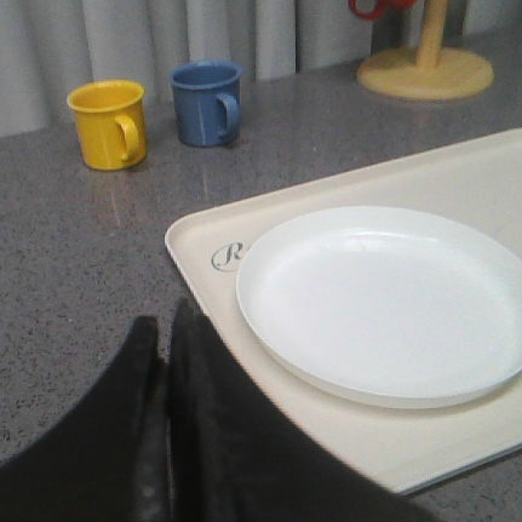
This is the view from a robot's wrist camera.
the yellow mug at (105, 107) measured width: 7 centimeters
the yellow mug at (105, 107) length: 10 centimeters
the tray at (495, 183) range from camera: 50 centimeters
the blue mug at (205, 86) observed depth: 59 centimeters
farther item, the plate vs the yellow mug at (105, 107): the yellow mug
